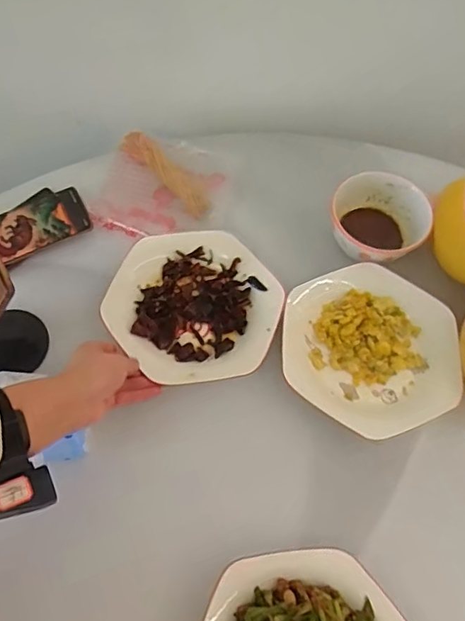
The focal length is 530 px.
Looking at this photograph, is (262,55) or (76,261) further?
(262,55)

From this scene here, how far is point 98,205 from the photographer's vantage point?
26.93 inches

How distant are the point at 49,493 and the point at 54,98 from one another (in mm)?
506

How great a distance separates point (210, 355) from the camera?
2.024 ft

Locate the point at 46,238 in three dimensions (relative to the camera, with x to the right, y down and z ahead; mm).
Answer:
(-232, -90, 644)

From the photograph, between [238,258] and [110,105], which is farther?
[110,105]

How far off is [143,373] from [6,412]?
17.9 cm

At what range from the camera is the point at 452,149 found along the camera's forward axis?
973mm

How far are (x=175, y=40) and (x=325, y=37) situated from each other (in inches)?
9.01

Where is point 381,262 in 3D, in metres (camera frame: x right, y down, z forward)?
(0.180, -0.059, 0.671)

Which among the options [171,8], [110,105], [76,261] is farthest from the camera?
[110,105]

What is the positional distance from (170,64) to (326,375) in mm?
446

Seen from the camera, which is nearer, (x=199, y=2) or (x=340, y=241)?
(x=199, y=2)

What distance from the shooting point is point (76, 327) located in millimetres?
615

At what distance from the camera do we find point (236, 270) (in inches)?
26.11

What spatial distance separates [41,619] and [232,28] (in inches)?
31.99

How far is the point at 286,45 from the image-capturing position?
29.26 inches

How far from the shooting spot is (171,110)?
0.793 m

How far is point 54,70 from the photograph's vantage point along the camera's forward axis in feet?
2.057

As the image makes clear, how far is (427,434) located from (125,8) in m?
0.566

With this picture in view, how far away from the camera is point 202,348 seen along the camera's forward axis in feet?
2.035

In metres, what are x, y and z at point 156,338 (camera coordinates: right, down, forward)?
(-0.090, 0.032, 0.616)

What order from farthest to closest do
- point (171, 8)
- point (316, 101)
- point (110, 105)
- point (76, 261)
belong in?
point (316, 101) > point (110, 105) > point (76, 261) > point (171, 8)
